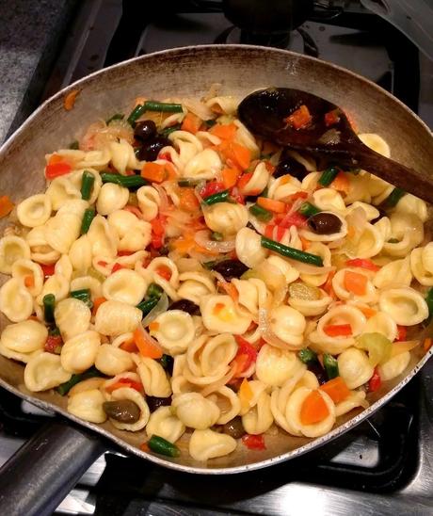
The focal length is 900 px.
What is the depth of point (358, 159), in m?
0.552
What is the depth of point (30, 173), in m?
0.583
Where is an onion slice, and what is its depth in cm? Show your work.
Pixel: (212, 243)
Edges: (194, 236), (233, 249)
Size in pixels = sqrt((233 - 194)^2 + (249 - 236)^2) = 41 px
Actual size: about 2.6 cm
Depth = focal length * actual size / size in pixels = 900 * 2.6 / 41 = 57.1 cm
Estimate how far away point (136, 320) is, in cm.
52.2
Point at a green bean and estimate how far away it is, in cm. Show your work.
Pixel: (292, 252)
Edges: (261, 241), (322, 264)
Size in pixels = sqrt((322 - 261)^2 + (264 - 241)^2) = 65 px
Actual size: about 3.9 cm
Depth = focal length * actual size / size in pixels = 900 * 3.9 / 65 = 54.0 cm
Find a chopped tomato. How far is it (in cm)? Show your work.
Pixel: (244, 356)
Edges: (240, 374), (246, 340)
Size in pixels = sqrt((246 - 240)^2 + (374 - 340)^2) = 35 px
Actual size: about 2.0 cm
Depth = focal length * actual size / size in pixels = 900 * 2.0 / 35 = 51.4 cm
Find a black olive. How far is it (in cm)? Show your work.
Pixel: (122, 411)
Edges: (103, 406), (139, 414)
Size in pixels = sqrt((139 - 103)^2 + (414 - 406)^2) = 37 px
Actual size: about 2.1 cm
Depth = focal length * actual size / size in pixels = 900 * 2.1 / 37 = 51.1 cm
